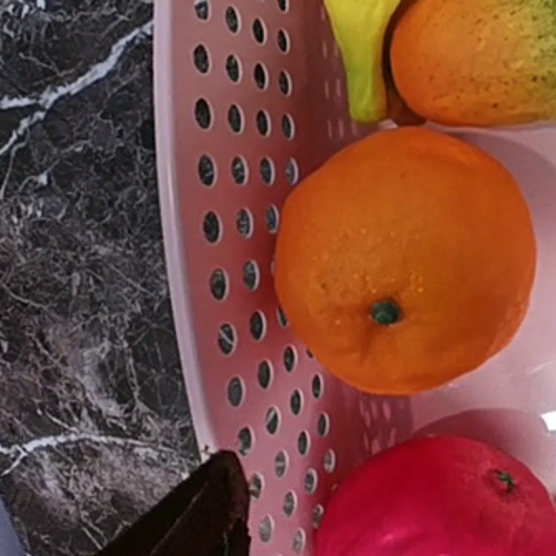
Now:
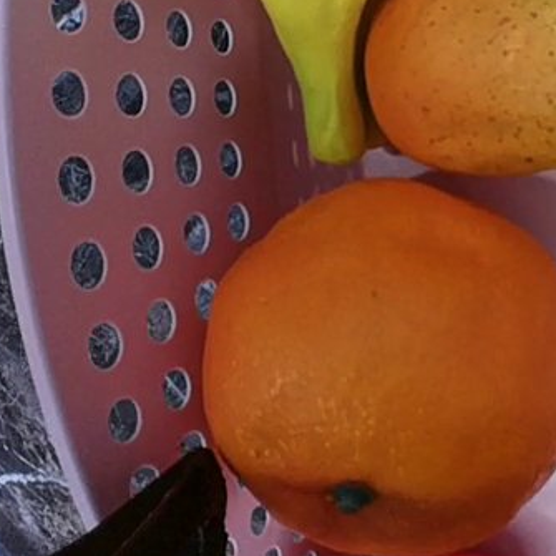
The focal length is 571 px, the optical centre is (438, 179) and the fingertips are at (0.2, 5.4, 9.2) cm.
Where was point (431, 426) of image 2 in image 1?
[438, 252]
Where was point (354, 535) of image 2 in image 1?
[382, 361]
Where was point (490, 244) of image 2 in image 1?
[472, 159]
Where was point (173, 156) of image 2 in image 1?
[255, 115]
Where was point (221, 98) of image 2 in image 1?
[282, 83]
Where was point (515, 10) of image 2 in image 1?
[485, 15]
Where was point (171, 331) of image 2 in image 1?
[250, 232]
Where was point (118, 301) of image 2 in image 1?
[222, 199]
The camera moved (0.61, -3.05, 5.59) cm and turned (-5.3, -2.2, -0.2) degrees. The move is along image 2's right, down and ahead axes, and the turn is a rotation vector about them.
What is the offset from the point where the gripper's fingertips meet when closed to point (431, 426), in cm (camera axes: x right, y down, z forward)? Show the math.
Same point in image 1: (438, 252)
Lens distortion: large, but it mostly cancels out here
Without the rotation = (438, 252) rotated by (5.3, 2.2, 0.2) degrees = (460, 199)
Shift in y = 199 - 426 = -227 px
Pixels from centre = 199 - 179 = 20 px
Depth = (focal length * move down - pixels from centre * move ahead) / shift = (571 * (-3.05) - 20 * 5.59) / (-227) = (-1741.55 - 111.8) / (-227) = -1853.35 / (-227) = 8.2 cm
Right of the camera: about -0.1 cm
Down from the camera: about 3.8 cm
Offset = (right, down, depth) - fingertips = (-0.1, 3.8, 8.2) - (0.2, 5.4, 9.2) = (-0.3, -1.6, -1.0) cm
Would the fingertips close on that exact spot? no
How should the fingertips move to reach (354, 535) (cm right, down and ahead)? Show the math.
Same point in image 1: (382, 361)
Lens distortion: too large to triangulate
Depth by eye: about 8.4 cm
Right of the camera: about -1.4 cm
Down from the camera: about 6.1 cm
Offset = (right, down, depth) - fingertips = (-1.4, 6.1, 8.4) - (0.2, 5.4, 9.2) = (-1.6, 0.7, -0.8) cm
Would the fingertips close on that exact spot? yes
